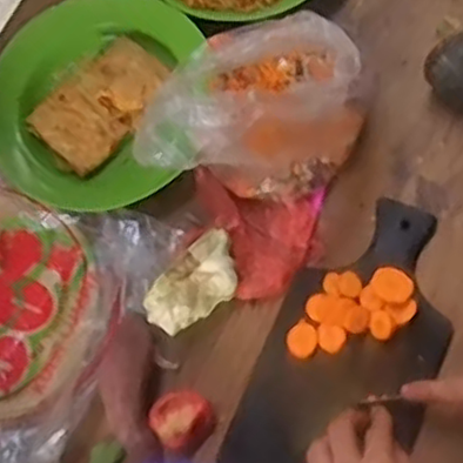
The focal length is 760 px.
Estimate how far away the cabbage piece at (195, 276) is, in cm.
63.6
